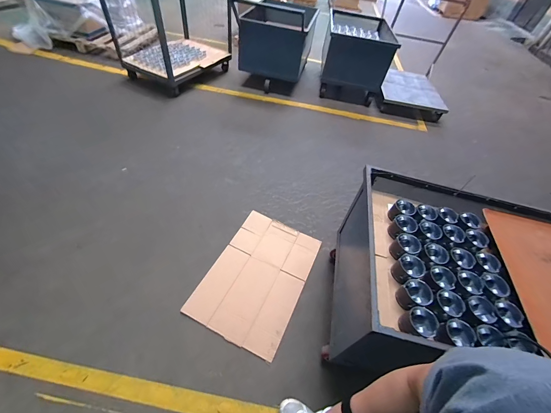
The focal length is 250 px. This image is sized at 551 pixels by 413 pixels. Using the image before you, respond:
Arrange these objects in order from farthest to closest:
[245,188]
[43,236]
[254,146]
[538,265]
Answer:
[254,146] → [245,188] → [43,236] → [538,265]

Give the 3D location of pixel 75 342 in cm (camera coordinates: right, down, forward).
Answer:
(-90.7, 61.6, 115.1)

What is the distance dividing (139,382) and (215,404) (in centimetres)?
33.9

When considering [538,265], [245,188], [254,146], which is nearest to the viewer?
[538,265]

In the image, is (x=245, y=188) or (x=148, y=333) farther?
(x=245, y=188)

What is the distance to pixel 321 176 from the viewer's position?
6.793 feet

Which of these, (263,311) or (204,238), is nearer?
(263,311)

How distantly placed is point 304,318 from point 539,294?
993 mm

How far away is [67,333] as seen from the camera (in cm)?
115.7

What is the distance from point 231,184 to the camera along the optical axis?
1.915 meters

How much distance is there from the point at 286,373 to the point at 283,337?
148 mm

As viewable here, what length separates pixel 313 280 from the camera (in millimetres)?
1455

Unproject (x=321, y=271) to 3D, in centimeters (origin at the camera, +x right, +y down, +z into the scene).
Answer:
(27.0, 38.0, 148.7)

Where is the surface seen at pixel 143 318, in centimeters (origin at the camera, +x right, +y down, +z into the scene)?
(-62.2, 52.8, 119.9)

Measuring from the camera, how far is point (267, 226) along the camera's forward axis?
166.3cm

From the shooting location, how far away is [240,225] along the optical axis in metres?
1.670

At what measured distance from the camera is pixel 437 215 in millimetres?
1075

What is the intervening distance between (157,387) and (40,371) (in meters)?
0.495

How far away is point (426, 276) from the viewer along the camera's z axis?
2.945 feet

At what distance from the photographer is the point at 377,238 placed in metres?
1.045

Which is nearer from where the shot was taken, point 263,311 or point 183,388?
point 183,388

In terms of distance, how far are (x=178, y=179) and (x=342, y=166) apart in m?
1.365

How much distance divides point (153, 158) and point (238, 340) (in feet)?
5.600
